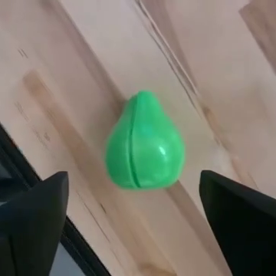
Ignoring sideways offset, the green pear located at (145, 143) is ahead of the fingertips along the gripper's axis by 1.0 inches.
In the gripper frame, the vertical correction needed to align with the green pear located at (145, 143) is 0.3 inches up.
